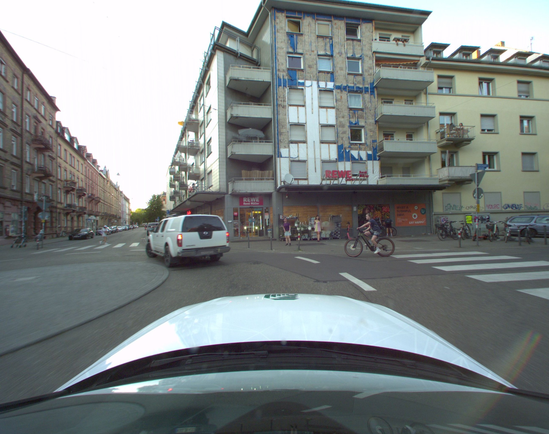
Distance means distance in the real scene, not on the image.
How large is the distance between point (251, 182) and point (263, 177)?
948mm

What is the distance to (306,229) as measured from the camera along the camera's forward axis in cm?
1499

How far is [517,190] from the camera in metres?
17.8

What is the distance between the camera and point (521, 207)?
1782cm

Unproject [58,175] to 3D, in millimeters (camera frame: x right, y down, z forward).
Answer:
(-33618, -6135, 31484)

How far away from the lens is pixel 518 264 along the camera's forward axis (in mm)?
6108

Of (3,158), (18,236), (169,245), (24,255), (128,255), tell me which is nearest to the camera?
(169,245)

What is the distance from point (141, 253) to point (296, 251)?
7.99m

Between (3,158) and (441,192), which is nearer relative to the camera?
(441,192)

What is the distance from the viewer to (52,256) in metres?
10.7

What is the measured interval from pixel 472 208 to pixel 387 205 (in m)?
7.76

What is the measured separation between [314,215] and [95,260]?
1246 centimetres

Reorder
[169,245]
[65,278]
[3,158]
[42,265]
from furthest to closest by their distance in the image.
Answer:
1. [3,158]
2. [42,265]
3. [169,245]
4. [65,278]

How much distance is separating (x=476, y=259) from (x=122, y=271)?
37.5ft

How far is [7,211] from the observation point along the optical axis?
64.3 ft

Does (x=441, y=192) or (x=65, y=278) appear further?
(x=441, y=192)

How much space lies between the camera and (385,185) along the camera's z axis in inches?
546

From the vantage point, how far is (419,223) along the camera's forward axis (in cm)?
1634

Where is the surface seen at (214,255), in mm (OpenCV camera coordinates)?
(-2401, 1457, 7688)

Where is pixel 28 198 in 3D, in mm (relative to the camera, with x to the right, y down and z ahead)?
(-27893, -1883, 22979)

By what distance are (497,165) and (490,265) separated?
18265 mm

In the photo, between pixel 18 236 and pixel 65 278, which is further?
pixel 18 236

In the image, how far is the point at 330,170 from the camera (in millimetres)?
15702
